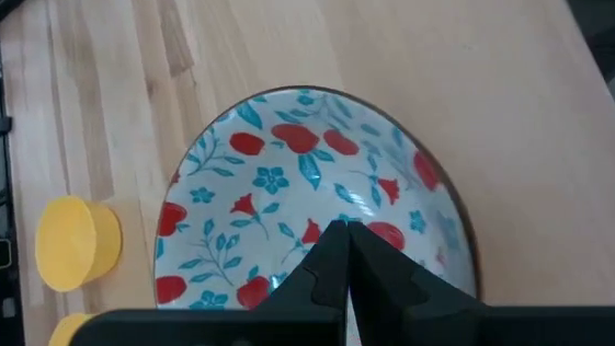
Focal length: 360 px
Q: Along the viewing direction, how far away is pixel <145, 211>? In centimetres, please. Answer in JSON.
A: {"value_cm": 45.4}
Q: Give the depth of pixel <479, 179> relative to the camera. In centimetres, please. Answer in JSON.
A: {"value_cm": 16.4}
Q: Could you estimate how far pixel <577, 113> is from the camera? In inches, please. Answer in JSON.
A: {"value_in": 5.9}
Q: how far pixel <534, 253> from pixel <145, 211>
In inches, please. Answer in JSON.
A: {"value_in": 16.9}
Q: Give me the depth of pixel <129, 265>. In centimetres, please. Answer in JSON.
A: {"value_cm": 45.7}
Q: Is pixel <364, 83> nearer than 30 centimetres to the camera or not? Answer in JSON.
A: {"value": true}
